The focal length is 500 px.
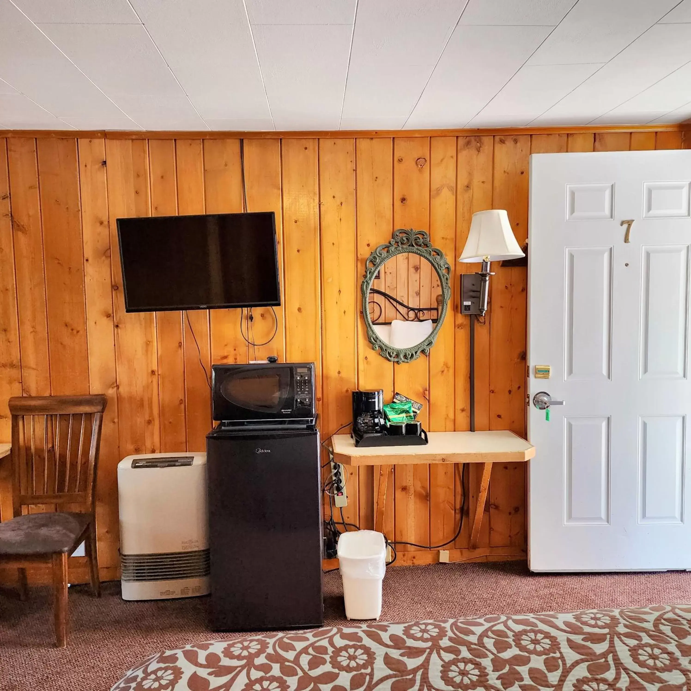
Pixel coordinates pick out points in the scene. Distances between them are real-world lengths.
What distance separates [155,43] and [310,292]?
1.26 meters

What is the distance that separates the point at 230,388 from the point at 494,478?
1.48 metres

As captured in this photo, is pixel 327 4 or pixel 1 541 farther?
pixel 1 541

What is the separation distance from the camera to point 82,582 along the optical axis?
2559 mm

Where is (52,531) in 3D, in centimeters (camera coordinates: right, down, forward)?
(-126, 80, 216)

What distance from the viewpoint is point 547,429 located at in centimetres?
248

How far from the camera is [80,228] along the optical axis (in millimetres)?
2504

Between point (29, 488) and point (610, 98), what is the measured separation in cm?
325

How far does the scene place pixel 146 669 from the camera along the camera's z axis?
42.3 inches

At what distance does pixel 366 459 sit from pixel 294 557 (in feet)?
1.66

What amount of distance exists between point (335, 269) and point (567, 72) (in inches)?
50.9

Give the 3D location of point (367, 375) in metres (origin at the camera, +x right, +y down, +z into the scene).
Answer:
(0.11, 0.16, 2.61)

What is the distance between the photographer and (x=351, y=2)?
144 cm

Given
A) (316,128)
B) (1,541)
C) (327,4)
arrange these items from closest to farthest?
(327,4), (1,541), (316,128)

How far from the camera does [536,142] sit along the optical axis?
8.45 feet

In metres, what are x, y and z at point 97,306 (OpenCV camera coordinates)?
(-1.25, -0.20, 2.53)

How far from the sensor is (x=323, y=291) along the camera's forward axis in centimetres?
258

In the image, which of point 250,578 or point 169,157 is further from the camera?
point 169,157

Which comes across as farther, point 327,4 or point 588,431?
point 588,431

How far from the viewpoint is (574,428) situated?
2477 mm

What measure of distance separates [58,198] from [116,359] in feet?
2.77

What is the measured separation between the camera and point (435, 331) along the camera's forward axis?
101 inches

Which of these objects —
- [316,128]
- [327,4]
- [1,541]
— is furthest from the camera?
[316,128]
